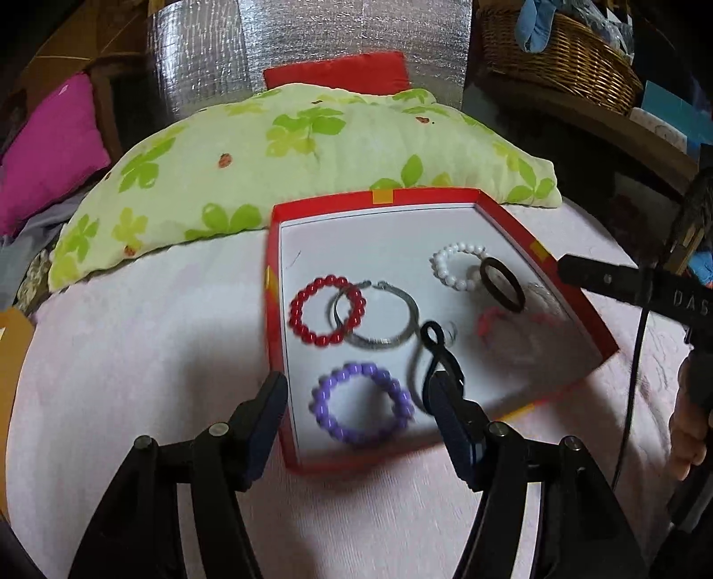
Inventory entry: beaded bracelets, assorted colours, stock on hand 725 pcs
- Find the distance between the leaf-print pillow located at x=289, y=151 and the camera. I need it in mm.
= 273
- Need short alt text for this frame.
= A gripper reaches toward a shallow box of bracelets and bands on a bed.
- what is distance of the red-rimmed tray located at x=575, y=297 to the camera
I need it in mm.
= 199
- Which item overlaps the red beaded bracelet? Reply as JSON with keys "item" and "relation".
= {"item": "silver bangle", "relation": "overlapping"}
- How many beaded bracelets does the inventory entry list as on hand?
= The entry lists 725 pcs on hand.
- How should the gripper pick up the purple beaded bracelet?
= Pinch a bead or two on one side with light force and lift slowly so the strand doesn't snap.
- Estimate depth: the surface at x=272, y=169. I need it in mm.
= 270
